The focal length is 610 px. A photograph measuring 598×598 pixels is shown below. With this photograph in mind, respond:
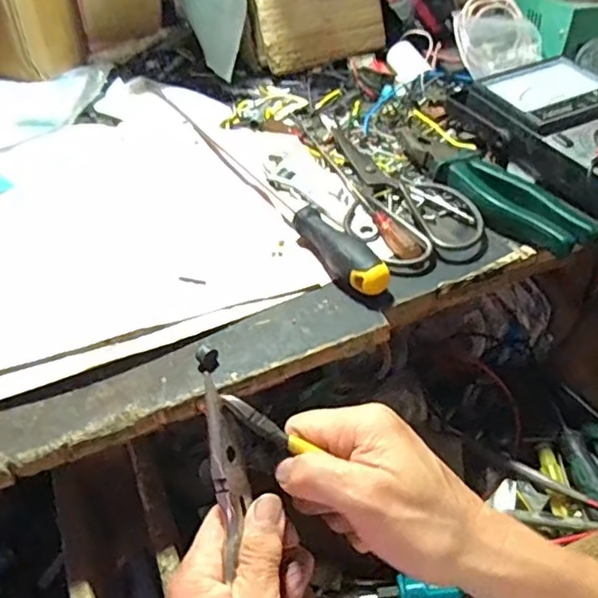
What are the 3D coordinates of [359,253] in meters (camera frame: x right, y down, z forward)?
(0.042, -0.032, 0.426)

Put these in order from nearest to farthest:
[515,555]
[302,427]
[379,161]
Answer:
1. [515,555]
2. [302,427]
3. [379,161]

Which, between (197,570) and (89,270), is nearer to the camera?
(197,570)

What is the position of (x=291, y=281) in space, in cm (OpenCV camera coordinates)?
(-0.6, -1.3, 44.2)

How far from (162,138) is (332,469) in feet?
1.308

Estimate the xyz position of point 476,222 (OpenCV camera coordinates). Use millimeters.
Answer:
(138, -59, 472)

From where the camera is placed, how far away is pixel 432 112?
0.596 metres

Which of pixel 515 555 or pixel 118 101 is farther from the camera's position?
pixel 118 101

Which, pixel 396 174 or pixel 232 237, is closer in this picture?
pixel 232 237

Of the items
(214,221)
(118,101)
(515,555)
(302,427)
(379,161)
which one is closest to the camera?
(515,555)

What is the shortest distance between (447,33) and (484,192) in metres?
0.256

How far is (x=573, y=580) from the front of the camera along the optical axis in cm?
28.5

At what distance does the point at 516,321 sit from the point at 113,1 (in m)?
0.517

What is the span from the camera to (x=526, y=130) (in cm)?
50.6

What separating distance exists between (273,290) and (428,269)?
0.116 m

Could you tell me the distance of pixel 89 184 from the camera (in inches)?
21.35

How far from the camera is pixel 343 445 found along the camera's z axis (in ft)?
1.033

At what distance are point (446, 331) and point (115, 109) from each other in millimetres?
406

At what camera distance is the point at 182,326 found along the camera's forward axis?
415 mm

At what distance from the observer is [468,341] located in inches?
22.84

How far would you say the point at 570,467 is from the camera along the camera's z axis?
1.619 ft

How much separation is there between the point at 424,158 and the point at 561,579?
0.356 m

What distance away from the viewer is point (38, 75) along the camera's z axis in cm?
66.6
